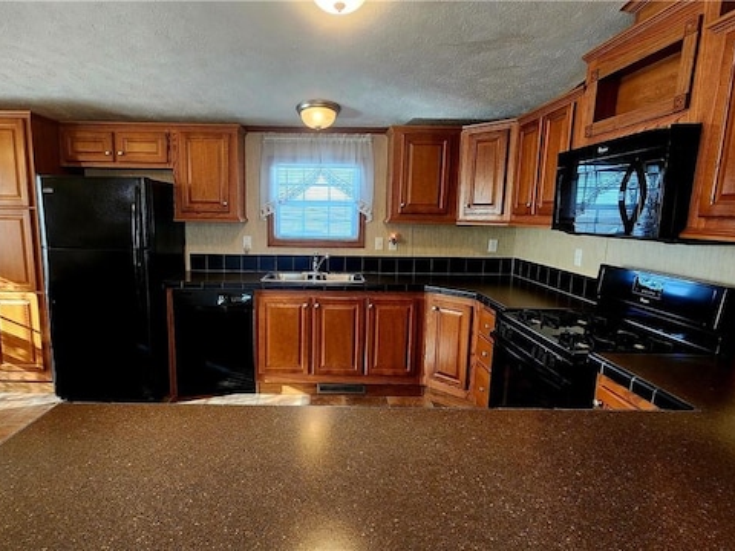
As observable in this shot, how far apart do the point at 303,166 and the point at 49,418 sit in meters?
2.82

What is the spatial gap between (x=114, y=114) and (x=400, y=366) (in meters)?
2.87

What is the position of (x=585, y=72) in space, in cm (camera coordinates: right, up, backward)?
(109, 103, -220)

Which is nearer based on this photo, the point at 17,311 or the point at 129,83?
the point at 129,83

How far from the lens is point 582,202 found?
1995mm

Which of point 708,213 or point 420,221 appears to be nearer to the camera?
point 708,213

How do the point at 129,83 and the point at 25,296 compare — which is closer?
the point at 129,83

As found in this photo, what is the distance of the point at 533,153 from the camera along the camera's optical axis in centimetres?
265

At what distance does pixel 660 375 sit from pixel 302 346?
223 centimetres

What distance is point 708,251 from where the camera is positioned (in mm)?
1937

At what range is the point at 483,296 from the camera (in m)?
2.82

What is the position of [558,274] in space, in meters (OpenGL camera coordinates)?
(1.35, 0.01, -3.09)

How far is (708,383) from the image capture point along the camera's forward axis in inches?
56.7

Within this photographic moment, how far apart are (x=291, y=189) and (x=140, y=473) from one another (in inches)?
115

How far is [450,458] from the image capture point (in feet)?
2.79

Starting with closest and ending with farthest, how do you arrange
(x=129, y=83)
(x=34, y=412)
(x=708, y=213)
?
1. (x=708, y=213)
2. (x=129, y=83)
3. (x=34, y=412)

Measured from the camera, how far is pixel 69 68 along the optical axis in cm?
198

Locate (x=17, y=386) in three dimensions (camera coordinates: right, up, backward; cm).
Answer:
(-277, -88, -295)

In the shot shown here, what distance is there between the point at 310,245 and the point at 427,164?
3.89 feet

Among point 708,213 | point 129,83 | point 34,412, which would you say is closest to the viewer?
point 708,213

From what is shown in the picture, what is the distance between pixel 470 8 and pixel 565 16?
384 millimetres

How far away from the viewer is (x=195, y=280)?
3011 millimetres

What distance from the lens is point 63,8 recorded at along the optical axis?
1.44 metres
